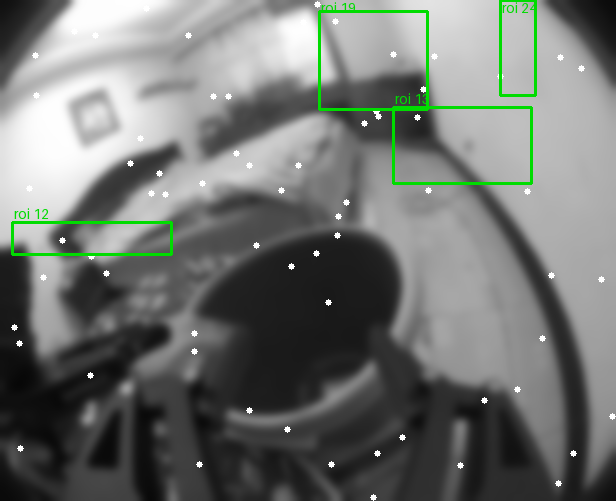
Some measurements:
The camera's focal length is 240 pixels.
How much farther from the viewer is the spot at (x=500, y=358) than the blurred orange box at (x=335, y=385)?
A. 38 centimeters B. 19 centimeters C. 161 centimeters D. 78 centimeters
B
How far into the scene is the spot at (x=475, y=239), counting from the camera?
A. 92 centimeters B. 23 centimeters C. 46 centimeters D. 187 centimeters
A
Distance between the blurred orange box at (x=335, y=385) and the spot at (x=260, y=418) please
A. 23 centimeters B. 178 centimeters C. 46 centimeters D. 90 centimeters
A
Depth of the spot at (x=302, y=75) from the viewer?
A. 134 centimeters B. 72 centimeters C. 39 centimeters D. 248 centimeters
D
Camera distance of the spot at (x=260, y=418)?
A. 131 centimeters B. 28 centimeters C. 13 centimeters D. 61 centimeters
C
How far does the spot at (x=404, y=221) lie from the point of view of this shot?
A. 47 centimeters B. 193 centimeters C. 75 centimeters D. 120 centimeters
D
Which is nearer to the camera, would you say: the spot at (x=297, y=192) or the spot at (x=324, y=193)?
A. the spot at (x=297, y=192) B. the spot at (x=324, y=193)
A
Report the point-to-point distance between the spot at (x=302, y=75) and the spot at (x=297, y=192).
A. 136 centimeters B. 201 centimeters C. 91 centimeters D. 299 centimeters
D
